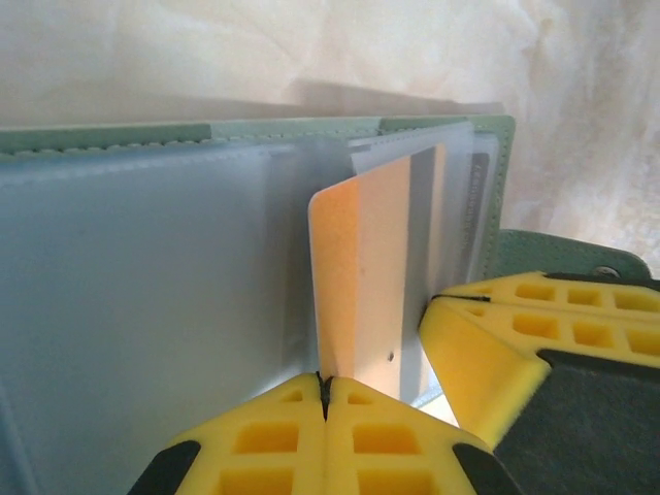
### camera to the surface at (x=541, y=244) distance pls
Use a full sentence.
The range from the camera to the surface at (x=541, y=244) is 152mm.

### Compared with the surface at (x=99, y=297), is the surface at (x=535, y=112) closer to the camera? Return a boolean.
False

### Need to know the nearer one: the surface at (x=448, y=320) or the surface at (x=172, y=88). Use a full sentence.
In the comparison between the surface at (x=448, y=320) and the surface at (x=172, y=88), the closer to the camera is the surface at (x=172, y=88).

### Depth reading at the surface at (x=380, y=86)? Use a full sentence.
From where the picture was taken, the surface at (x=380, y=86) is about 99mm away.

